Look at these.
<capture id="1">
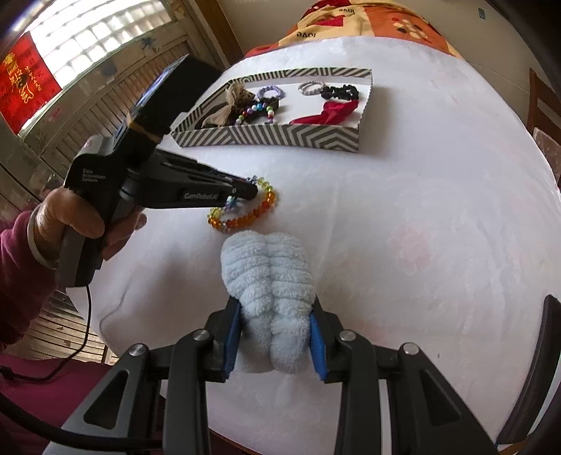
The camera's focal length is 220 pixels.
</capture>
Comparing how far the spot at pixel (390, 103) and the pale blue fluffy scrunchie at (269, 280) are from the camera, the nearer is the pale blue fluffy scrunchie at (269, 280).
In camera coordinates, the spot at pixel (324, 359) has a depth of 6.9 centimeters.
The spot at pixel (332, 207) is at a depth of 20.3 centimeters.
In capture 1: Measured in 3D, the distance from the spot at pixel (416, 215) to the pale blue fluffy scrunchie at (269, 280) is 16.0 centimeters.
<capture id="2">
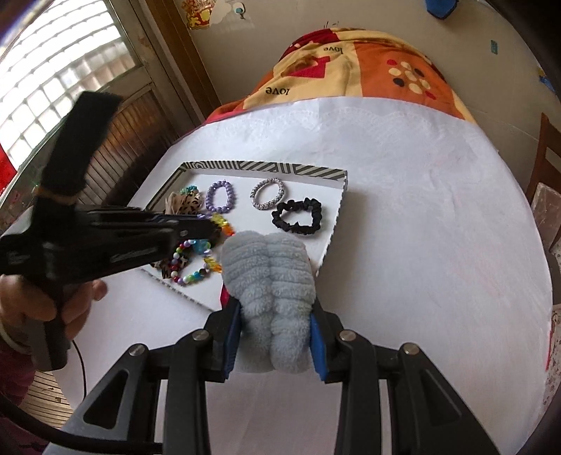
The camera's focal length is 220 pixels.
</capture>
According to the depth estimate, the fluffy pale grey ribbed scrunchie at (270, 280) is 10.6 centimeters from the camera.
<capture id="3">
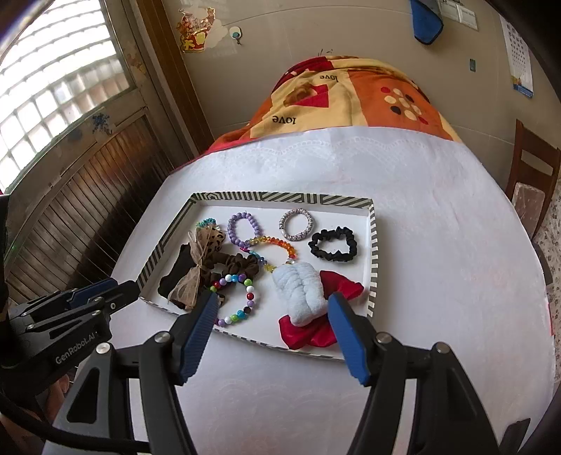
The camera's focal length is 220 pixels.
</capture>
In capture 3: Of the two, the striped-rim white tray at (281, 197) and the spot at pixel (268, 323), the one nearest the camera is the spot at pixel (268, 323).
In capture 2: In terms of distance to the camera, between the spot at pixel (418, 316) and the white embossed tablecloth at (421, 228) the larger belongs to the white embossed tablecloth at (421, 228).
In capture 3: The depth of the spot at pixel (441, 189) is 30.0 centimeters.
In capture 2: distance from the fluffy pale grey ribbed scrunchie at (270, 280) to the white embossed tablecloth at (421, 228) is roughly 23.2 centimeters
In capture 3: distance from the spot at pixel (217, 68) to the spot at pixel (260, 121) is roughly 35.5 centimeters
